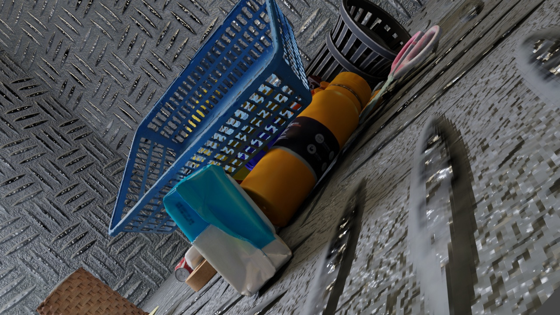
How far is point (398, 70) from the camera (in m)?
0.556
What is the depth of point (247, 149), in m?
0.719
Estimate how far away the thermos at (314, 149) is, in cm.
53.5
